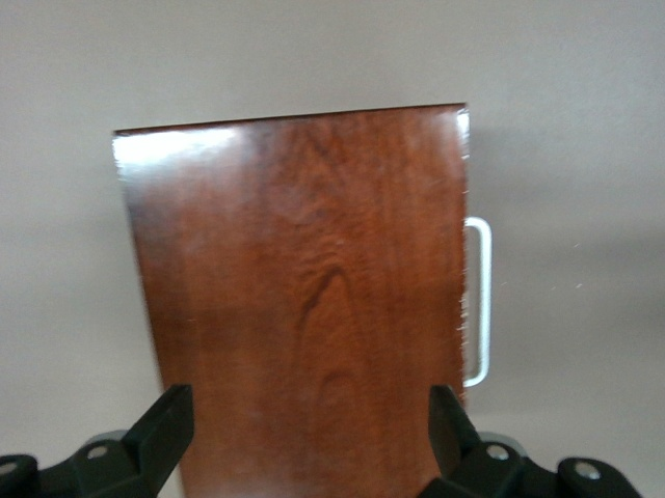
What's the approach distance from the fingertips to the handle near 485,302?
36.7 cm from the fingertips.
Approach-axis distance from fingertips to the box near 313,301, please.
15.6 cm more.
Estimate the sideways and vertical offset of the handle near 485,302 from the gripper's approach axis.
It's 20.8 cm right and 3.5 cm down in the gripper's frame.
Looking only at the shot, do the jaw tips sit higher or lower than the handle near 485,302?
In the shot, the jaw tips appear lower than the handle near 485,302.
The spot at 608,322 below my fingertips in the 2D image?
No.
